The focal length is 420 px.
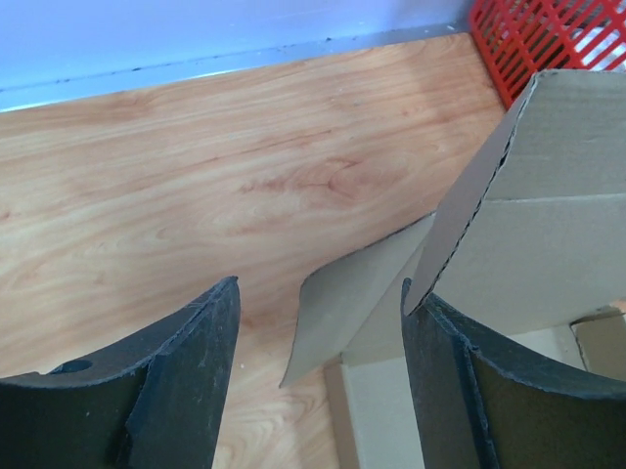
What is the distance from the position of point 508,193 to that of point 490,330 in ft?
0.203

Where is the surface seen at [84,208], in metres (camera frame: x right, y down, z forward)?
(-0.185, -0.021, 0.346)

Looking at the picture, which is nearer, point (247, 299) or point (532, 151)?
point (532, 151)

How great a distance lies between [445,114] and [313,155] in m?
0.188

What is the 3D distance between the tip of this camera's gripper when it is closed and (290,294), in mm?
222

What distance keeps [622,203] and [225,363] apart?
0.166 m

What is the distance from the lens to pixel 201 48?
442 millimetres

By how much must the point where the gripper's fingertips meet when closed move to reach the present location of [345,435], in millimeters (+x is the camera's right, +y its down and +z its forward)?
(22, 134, 168)

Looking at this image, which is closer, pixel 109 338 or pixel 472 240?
pixel 472 240

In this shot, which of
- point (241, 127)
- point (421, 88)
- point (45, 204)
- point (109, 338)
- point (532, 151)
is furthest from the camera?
point (421, 88)

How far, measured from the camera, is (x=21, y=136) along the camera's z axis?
35.4 cm

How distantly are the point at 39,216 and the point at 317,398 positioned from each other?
26.3cm

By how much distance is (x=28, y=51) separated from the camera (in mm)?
361

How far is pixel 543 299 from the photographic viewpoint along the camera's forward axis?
0.973 ft

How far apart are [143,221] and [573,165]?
317mm

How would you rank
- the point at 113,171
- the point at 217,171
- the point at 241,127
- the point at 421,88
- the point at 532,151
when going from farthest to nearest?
1. the point at 421,88
2. the point at 241,127
3. the point at 217,171
4. the point at 113,171
5. the point at 532,151

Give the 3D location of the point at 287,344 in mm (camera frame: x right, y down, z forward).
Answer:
(-21, 91, 351)

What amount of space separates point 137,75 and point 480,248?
14.67 inches

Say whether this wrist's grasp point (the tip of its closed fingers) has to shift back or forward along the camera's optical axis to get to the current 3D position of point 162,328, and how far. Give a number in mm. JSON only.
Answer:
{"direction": "back", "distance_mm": 51}

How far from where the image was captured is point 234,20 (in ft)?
1.409

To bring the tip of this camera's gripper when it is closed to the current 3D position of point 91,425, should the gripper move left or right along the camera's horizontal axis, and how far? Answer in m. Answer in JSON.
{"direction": "left", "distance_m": 0.031}

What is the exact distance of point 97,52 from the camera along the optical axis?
1.284 feet

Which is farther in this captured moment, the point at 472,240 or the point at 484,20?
the point at 484,20

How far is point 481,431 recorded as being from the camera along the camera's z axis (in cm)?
7.4

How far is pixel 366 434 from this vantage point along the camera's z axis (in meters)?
0.339

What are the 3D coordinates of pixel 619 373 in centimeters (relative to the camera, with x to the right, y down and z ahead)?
(28.4, 12.9, 37.9)

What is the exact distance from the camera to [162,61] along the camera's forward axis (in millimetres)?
429
